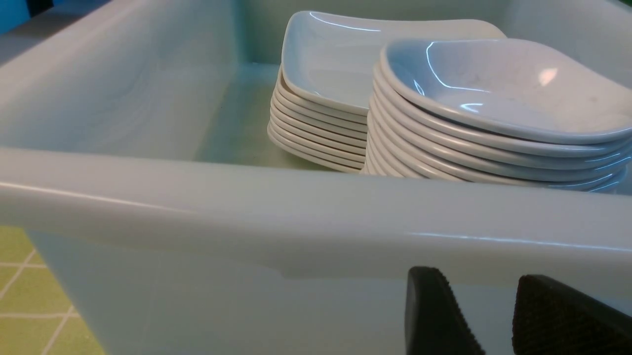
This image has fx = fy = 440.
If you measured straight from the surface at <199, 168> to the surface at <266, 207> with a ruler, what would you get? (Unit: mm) Approx. 29 mm
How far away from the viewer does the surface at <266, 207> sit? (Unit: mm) Approx. 128 mm
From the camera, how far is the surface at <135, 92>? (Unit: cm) Approx. 29.9 cm
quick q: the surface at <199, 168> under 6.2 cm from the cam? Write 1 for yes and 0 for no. 0
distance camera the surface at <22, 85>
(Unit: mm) Approx. 202 mm
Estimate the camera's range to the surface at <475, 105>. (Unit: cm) Approx. 26.9 cm
